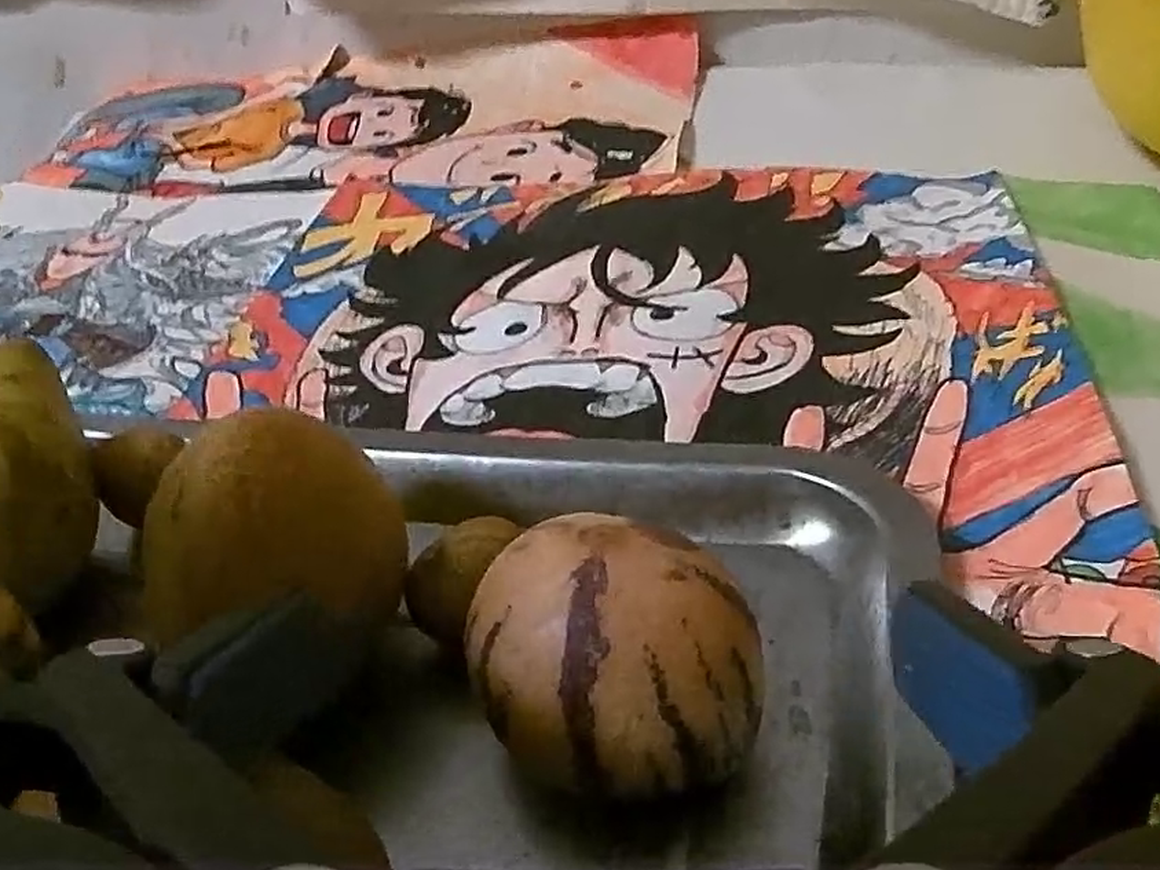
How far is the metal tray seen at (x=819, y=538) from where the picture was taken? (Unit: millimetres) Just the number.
218
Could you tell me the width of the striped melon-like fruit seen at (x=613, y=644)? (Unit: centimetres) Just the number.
4.8
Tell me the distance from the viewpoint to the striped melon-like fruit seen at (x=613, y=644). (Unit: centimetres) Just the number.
15.3
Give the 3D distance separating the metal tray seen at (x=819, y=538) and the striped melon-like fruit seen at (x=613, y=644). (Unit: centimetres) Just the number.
7.9
